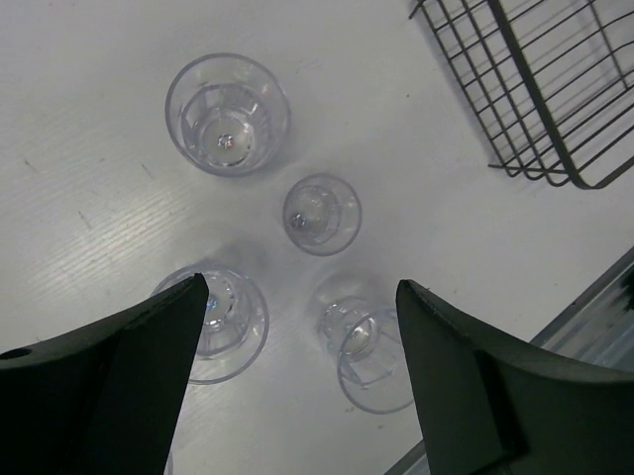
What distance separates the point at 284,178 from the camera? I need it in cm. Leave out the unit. 36.1
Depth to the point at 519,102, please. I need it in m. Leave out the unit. 0.422
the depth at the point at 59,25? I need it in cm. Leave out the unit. 30.7
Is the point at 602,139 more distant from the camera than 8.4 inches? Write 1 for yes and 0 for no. 1
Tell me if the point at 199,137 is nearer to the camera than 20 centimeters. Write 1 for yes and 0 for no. 0
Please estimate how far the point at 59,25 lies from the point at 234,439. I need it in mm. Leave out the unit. 387
